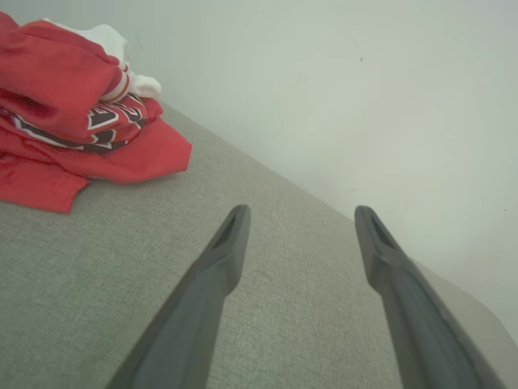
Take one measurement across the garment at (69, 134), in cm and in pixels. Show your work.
Actual span ≈ 12.7 cm
Edge pixels: (69, 28), (69, 210)
Apparent span = 210 − 28 = 182 px
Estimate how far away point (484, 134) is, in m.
0.61
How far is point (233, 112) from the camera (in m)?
0.59
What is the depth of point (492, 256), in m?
0.78
